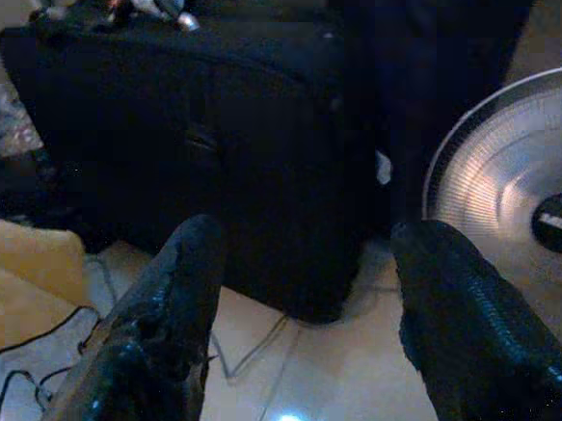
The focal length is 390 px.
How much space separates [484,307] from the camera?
63mm

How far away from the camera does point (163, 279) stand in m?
0.068

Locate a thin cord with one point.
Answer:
[252,356]

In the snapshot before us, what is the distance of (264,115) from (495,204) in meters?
0.392

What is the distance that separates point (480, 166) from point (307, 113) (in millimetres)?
317

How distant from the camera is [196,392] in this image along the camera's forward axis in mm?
67

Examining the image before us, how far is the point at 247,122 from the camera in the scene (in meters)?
0.522

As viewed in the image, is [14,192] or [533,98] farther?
[14,192]

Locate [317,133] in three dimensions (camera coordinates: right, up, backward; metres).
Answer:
(0.048, 0.101, -0.509)

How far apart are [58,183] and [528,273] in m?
0.977

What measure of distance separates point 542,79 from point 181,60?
503mm

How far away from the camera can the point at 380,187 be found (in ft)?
2.505

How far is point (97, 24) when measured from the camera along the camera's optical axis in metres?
0.615

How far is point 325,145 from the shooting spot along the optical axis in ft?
1.730

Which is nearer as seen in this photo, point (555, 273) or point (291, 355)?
point (555, 273)

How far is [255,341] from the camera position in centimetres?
83.8

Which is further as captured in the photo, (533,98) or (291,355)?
(291,355)

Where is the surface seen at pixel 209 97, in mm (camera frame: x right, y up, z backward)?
(-97, 153, -527)
